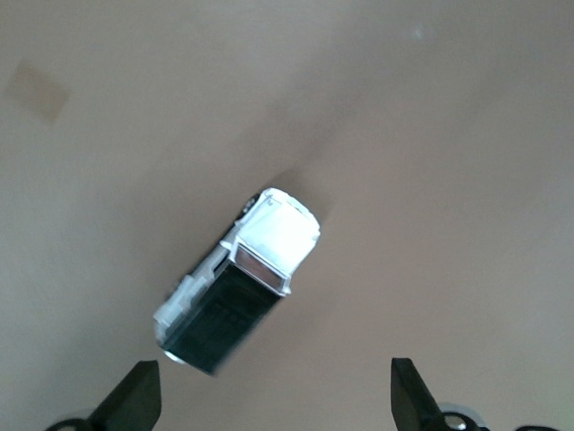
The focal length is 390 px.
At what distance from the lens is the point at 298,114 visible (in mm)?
268

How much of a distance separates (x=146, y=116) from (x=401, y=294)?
23.6 centimetres

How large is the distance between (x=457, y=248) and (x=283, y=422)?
0.210 metres

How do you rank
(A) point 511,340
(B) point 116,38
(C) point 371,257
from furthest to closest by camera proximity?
(A) point 511,340 > (C) point 371,257 > (B) point 116,38

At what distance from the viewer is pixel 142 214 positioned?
0.881ft

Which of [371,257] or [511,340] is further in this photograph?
[511,340]

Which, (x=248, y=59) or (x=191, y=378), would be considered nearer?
(x=248, y=59)

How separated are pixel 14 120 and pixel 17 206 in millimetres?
53

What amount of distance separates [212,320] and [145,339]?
79mm

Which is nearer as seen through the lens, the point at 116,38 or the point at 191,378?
the point at 116,38

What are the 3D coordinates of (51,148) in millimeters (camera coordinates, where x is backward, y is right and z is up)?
(-247, -146, 42)

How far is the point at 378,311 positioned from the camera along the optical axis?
0.323m

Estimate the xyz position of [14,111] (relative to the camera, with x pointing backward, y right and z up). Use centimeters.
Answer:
(-23.8, -16.2, 6.2)

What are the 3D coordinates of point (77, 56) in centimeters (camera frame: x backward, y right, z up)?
(-23.6, -12.4, 9.4)

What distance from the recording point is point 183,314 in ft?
0.811

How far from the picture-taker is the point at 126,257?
27.4 cm

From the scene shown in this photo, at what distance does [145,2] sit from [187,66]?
0.135 feet

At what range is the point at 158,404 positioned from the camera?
0.153 metres

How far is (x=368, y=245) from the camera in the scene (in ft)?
1.000

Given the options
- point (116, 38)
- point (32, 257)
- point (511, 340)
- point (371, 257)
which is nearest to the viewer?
point (116, 38)

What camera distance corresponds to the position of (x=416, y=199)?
0.987ft

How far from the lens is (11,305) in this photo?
269 millimetres

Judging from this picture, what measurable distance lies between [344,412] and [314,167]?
0.222 m
